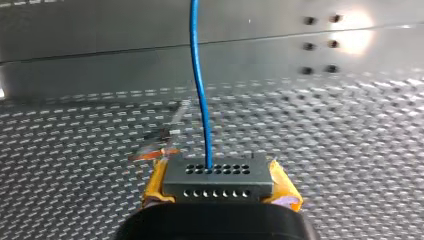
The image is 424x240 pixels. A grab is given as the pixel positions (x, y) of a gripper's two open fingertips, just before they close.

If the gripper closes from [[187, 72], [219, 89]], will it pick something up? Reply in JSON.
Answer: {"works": false, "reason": "misses"}

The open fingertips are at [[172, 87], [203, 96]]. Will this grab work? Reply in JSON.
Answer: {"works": false, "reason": "misses"}

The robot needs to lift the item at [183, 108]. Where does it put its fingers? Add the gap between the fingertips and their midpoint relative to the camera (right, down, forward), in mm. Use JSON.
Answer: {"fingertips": [[168, 109], [189, 119]], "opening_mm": 31, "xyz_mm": [-46, -19, 406]}

